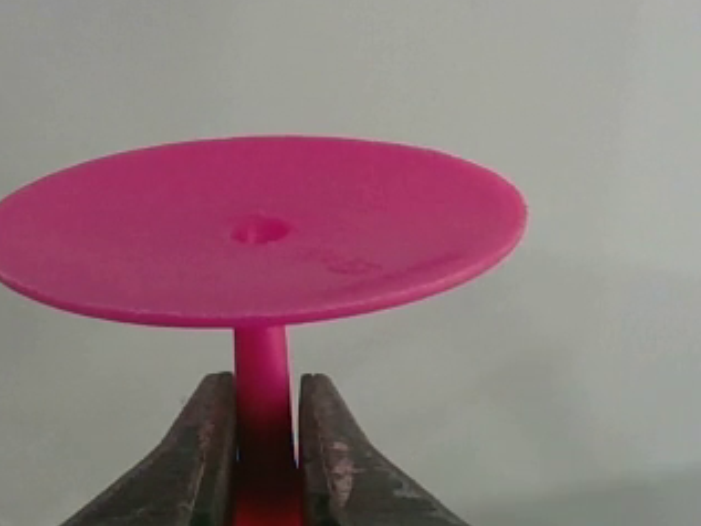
> what depth is the point at (604, 78) at
Answer in inches. Answer in a sentence.
Looking through the camera, the point at (604, 78) is about 18.8 in away.
> Which one is farther, camera-wise: the point at (178, 25) or the point at (242, 250)? Answer in a sentence.
Of the point at (178, 25) and the point at (242, 250), the one sitting further away is the point at (178, 25).
> How far off is the point at (385, 398) from whoever took this picture (inches)? Answer in a sentence.
In camera coordinates, the point at (385, 398) has a depth of 24.0 in.
> Determine whether the point at (184, 206) or the point at (419, 447) is closer to the camera. Answer in a sentence.
Of the point at (419, 447) and the point at (184, 206), the one nearer the lens is the point at (184, 206).
> How far away from the viewer does the point at (452, 460) sit (inches)? Answer in a sentence.
The point at (452, 460) is at a depth of 26.2 in.
> Find the real distance, not the image one, between the point at (178, 25) and the point at (604, 78). Answer in inches. Answer in a sentence.
Measured in 3D, the distance from the point at (178, 25) to the point at (604, 78) is 9.0 in.
